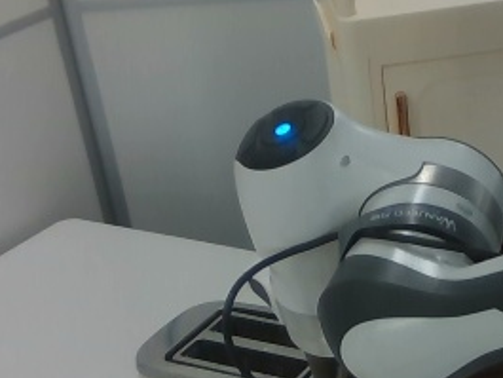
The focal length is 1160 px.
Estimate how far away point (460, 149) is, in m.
0.749
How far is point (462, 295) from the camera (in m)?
0.662
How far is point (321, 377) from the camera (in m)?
0.883
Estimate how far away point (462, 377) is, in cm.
70.8
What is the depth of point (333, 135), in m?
0.727
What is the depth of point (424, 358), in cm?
68.3
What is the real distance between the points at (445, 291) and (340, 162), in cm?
12.4
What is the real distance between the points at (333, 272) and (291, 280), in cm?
3.1
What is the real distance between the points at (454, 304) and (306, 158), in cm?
14.1
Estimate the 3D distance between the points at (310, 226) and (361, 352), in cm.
10.6
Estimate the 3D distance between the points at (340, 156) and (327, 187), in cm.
2.1
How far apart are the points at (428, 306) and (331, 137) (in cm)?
13.7
